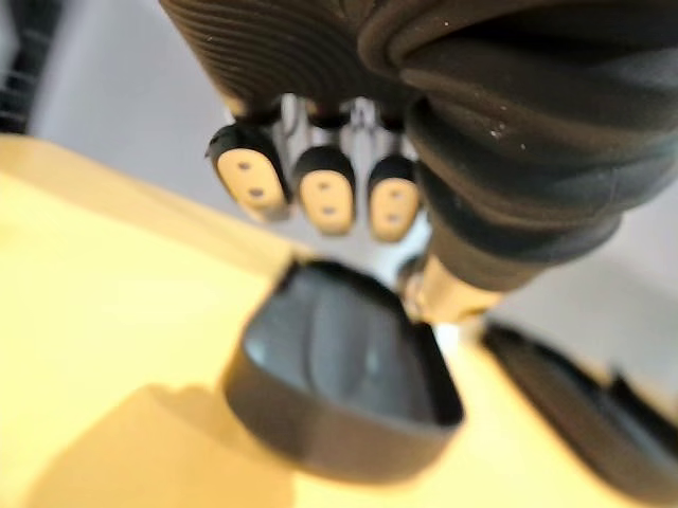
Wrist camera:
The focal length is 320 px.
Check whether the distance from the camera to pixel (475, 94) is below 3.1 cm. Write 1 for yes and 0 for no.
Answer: 0
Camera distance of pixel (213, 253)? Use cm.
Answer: I'd say 32.0 cm.
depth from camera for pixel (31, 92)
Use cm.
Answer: About 42.3 cm.
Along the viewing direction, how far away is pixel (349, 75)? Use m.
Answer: Close to 0.092 m.
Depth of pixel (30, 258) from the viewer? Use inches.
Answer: That's 7.8 in.
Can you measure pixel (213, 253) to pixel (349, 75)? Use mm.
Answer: About 268 mm.
